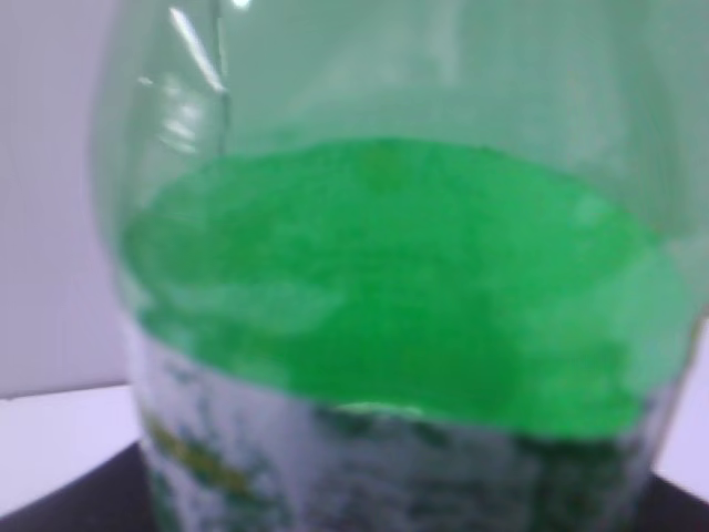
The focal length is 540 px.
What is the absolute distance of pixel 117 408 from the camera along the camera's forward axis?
0.269 metres

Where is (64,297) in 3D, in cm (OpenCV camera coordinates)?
(-16.5, 2.6, 30.8)

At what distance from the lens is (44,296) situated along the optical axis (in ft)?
1.001

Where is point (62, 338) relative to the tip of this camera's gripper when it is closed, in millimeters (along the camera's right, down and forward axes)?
(-169, 17, 190)

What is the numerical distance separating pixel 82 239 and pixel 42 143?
2.14 inches

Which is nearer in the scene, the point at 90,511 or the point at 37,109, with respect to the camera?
the point at 90,511

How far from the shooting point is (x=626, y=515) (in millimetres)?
65

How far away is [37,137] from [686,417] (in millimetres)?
358

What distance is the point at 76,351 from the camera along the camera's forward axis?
30.9cm

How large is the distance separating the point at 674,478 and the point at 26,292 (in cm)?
33.9

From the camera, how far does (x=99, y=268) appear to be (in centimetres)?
30.8

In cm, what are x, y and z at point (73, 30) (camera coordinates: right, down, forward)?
(-13.2, -10.2, 25.4)

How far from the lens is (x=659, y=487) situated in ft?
0.236

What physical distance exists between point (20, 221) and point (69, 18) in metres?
0.107

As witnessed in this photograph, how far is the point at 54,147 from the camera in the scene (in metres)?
0.275

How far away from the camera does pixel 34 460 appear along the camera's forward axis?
237mm

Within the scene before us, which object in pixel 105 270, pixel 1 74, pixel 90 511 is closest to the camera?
pixel 90 511

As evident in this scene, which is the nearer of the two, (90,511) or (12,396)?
(90,511)

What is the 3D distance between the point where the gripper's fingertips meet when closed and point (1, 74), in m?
0.245

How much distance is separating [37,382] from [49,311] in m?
0.040

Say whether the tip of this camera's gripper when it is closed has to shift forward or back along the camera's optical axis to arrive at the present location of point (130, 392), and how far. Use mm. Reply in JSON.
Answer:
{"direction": "forward", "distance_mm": 161}

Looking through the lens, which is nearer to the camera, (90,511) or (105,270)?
(90,511)

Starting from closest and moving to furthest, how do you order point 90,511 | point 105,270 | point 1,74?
point 90,511 < point 1,74 < point 105,270

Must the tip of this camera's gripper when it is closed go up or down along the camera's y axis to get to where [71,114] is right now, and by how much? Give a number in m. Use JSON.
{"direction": "up", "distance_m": 0.099}

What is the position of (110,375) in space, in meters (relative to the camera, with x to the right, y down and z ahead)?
(-0.139, 0.070, 0.307)

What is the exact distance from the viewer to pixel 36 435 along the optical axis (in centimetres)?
25.1

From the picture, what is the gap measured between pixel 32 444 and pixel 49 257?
0.332 ft
